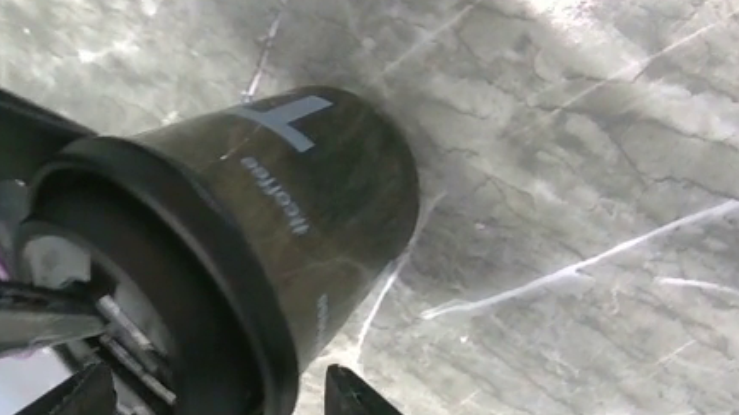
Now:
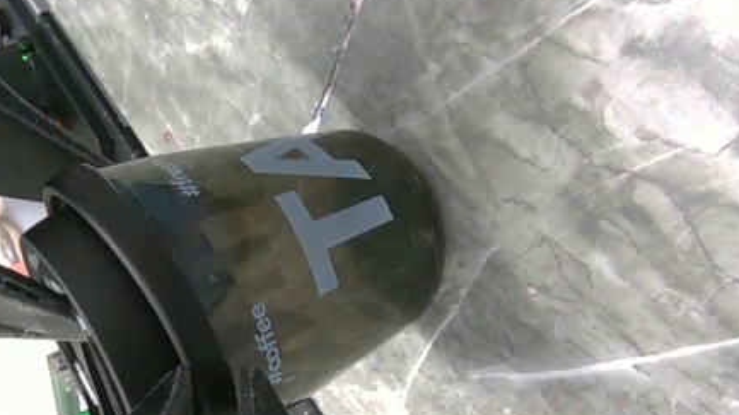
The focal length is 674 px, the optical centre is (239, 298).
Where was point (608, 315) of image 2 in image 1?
[551, 232]
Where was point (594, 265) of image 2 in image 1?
[536, 192]
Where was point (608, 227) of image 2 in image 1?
[545, 157]
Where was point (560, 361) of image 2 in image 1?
[511, 282]
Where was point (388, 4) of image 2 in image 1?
out of view
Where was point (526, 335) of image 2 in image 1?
[477, 266]
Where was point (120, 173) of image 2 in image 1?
moved
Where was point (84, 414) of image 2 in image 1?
out of view
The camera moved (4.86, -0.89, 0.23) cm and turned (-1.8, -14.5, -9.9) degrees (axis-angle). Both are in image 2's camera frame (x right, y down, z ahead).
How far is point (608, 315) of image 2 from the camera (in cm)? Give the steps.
In image 1: (551, 232)
Lens distortion: small
Corrected for the turn = (551, 232) rotated by (1.8, 14.5, 9.9) degrees = (802, 278)
Disparity in x = 802 - 608 = 194 px
Pixels from centre = 802 - 239 = 563 px
Depth = (focal length * move right - pixels from centre * move ahead) / disparity = (674 * 4.86 - 563 * 0.23) / 194 = (3275.64 - 129.49) / 194 = 3146.15 / 194 = 16.2 cm
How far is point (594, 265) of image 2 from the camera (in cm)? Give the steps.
In image 1: (536, 192)
Lens distortion: small
Corrected for the turn = (536, 192) rotated by (1.8, 14.5, 9.9) degrees = (792, 229)
Disparity in x = 792 - 594 = 198 px
Pixels from centre = 792 - 239 = 553 px
Depth = (focal length * move right - pixels from centre * move ahead) / disparity = (674 * 4.86 - 553 * 0.23) / 198 = (3275.64 - 127.19) / 198 = 3148.45 / 198 = 15.9 cm
